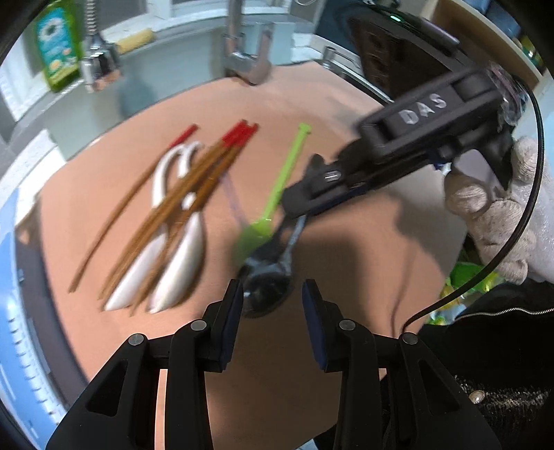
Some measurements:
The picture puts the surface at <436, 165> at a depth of one hundred one millimetres.
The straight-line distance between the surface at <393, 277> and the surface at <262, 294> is one hundred twenty-five millimetres.
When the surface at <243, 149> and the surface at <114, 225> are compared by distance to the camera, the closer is the surface at <114, 225>.
